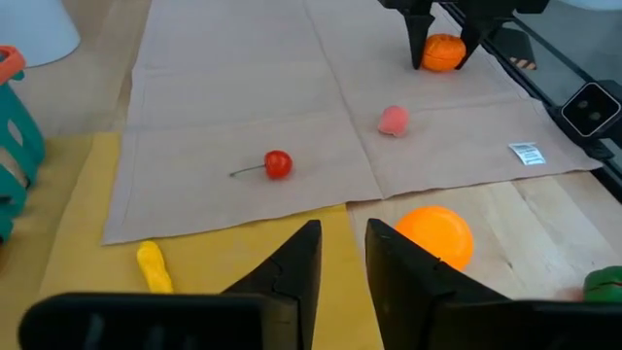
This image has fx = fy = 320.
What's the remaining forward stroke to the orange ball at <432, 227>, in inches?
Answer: Roughly 3.6 in.
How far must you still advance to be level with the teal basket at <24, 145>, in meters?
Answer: Roughly 0.143 m.
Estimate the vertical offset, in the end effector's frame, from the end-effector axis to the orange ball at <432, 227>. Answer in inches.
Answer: Down: 1.9 in.
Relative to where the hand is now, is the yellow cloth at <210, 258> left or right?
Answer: Left.
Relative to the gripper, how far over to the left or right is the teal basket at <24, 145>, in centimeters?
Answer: Left: 23.9 cm.
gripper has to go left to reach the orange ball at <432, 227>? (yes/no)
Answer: No.
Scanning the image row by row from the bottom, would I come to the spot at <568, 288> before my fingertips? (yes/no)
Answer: Yes.
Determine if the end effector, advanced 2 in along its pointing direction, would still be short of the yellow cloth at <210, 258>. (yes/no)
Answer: Yes.
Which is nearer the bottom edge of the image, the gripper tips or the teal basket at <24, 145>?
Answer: The gripper tips.
